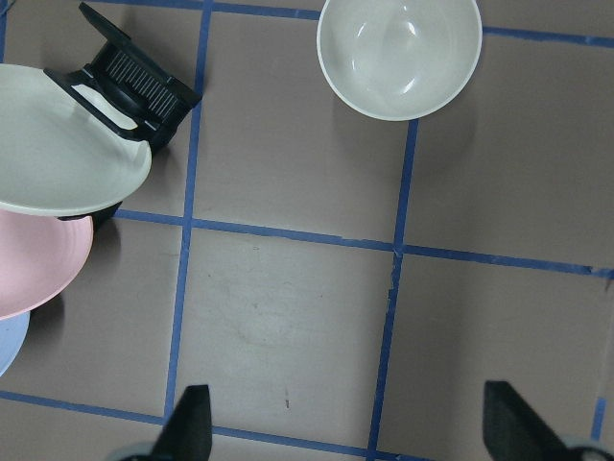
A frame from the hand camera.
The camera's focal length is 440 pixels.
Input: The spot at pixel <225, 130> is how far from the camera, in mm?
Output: 493 millimeters
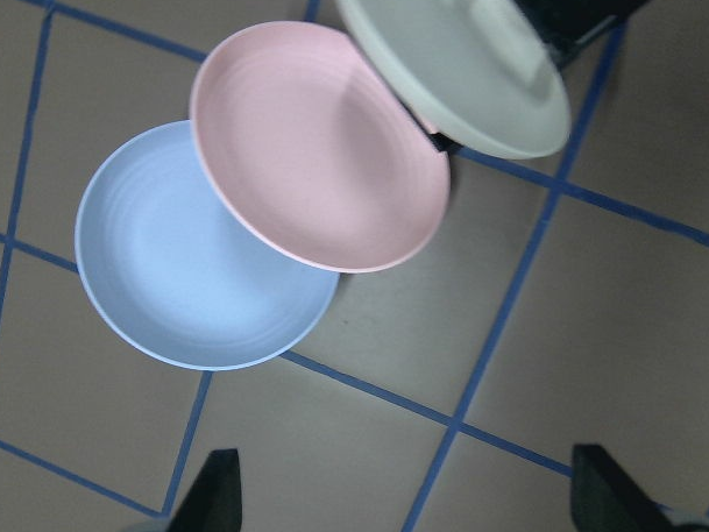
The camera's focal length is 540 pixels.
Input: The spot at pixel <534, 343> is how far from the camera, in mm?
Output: 482 millimeters
